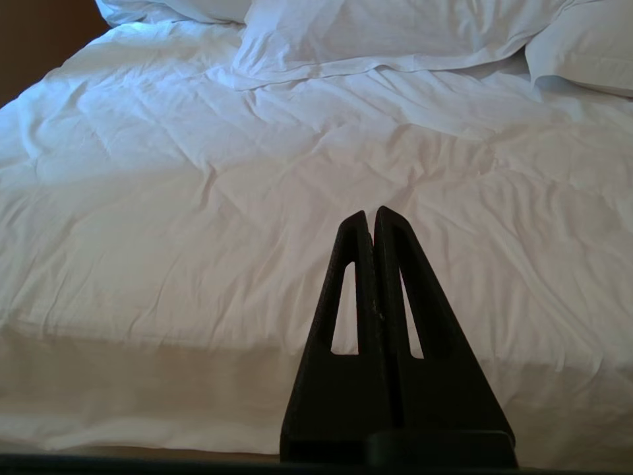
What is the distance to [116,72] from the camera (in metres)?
1.00

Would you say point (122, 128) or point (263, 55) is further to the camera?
point (263, 55)

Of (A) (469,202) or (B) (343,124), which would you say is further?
(B) (343,124)

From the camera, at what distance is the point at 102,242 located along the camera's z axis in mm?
591

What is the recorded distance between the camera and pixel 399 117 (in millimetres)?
809

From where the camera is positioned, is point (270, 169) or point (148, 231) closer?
point (148, 231)

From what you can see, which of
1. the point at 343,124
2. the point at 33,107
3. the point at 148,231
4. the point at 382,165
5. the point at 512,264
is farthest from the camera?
the point at 33,107

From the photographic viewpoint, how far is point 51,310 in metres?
0.54

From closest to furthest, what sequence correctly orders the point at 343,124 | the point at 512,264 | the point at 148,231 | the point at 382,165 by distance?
the point at 512,264 < the point at 148,231 < the point at 382,165 < the point at 343,124

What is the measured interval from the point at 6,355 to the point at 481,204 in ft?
2.24

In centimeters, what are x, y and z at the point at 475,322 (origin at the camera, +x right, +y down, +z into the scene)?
(18.1, 9.6, 47.7)

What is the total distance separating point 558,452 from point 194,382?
0.47m

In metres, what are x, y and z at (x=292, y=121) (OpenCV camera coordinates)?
(-0.044, -0.219, 0.814)

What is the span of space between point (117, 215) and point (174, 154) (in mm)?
162

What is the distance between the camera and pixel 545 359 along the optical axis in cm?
45.6

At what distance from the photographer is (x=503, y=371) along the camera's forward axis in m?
0.47

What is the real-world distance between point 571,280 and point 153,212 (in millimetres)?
565

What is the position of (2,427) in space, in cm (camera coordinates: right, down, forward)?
(-48.8, 29.6, 67.6)

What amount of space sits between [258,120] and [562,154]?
54.2 cm

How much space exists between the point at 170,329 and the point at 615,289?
52.7 cm

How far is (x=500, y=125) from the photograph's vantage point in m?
0.77

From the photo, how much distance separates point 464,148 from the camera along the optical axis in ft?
2.37

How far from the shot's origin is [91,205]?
646mm
